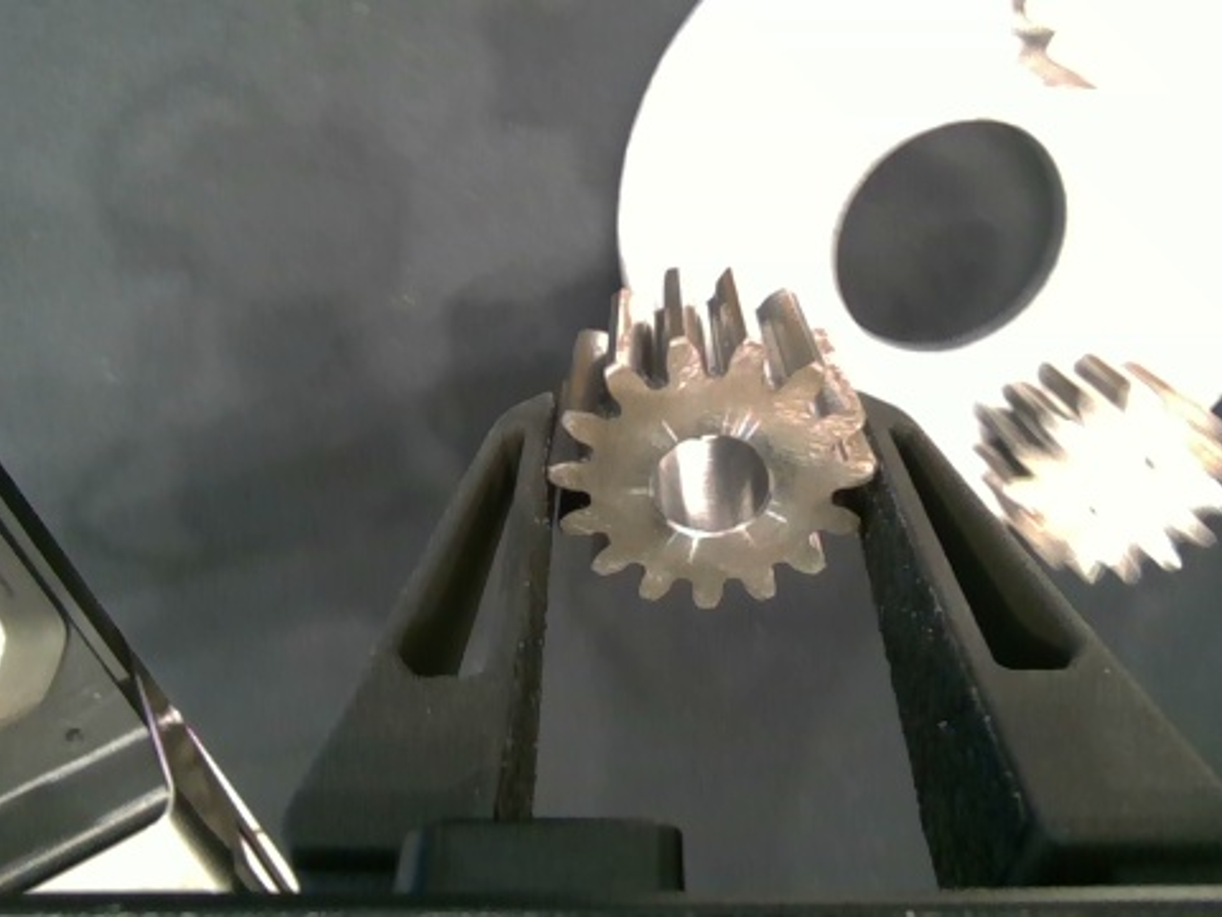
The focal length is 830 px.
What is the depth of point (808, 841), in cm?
26.2
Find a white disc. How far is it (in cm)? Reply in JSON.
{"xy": [795, 90], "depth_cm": 16.6}
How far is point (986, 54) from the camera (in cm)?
15.9
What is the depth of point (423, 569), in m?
0.087
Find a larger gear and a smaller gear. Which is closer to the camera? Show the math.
Larger gear: pixel (709, 408), depth ~ 9.8 cm
Smaller gear: pixel (1111, 462), depth ~ 16.3 cm
Comparison: 9.8 < 16.3
Closer: larger gear
